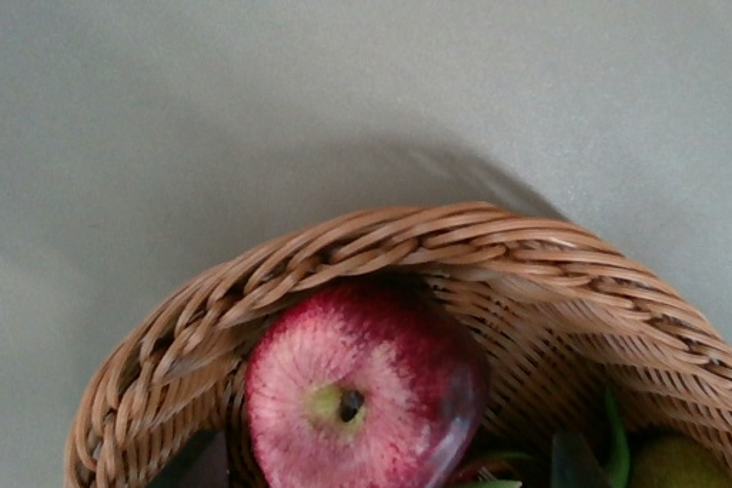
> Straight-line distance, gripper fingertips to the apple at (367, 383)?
approx. 0.031m
